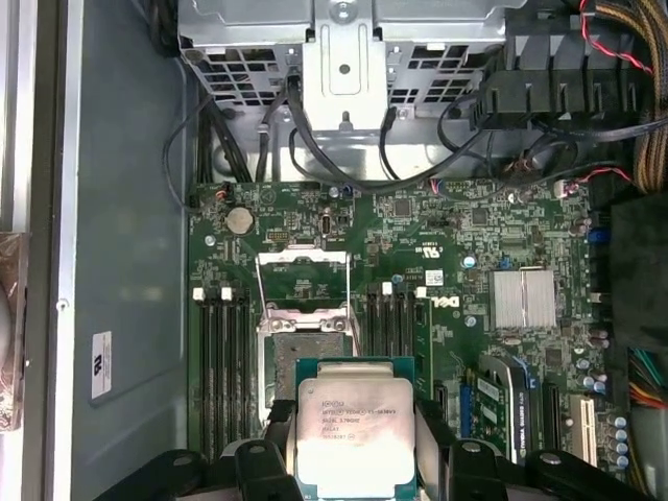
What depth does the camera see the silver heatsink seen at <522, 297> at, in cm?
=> 29.8 centimeters.
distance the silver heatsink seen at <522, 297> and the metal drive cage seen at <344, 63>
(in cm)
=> 20.2 centimeters.
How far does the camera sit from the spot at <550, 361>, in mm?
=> 304 millimeters.
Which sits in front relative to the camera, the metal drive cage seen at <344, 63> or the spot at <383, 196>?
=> The metal drive cage seen at <344, 63>.
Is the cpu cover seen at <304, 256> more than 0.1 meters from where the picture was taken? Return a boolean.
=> True
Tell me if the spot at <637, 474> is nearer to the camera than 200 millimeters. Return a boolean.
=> False
